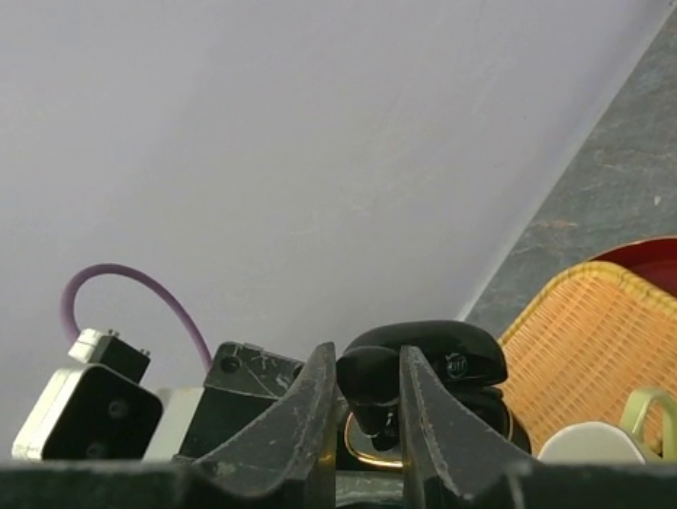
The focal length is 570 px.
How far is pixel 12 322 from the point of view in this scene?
59.7cm

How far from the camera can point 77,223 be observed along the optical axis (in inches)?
23.37

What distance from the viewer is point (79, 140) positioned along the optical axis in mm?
576

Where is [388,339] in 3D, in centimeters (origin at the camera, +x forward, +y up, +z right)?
(16.1, -2.4, 1.5)

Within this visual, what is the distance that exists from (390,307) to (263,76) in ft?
1.05

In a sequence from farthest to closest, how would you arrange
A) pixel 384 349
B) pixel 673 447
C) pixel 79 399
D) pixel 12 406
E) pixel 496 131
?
pixel 496 131 → pixel 12 406 → pixel 673 447 → pixel 79 399 → pixel 384 349

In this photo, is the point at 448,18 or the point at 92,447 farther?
the point at 448,18

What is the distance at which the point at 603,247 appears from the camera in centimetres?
57.0

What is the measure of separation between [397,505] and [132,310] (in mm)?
524

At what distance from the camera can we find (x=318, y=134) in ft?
2.14

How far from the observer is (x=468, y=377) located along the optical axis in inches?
6.15

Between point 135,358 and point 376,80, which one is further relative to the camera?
point 376,80

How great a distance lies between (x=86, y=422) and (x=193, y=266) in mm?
429

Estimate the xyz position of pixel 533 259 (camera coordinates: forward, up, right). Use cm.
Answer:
(64.6, -0.6, 22.8)

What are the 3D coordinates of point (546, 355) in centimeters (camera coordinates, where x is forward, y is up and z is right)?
(52.9, -9.7, 20.1)

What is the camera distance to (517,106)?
0.73 metres

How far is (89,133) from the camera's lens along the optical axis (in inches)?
22.73

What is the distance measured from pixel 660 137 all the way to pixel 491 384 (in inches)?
21.86

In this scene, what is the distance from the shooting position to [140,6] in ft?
1.85

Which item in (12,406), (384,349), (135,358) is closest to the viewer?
(384,349)

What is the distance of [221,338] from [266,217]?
152 millimetres

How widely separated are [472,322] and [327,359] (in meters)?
0.57
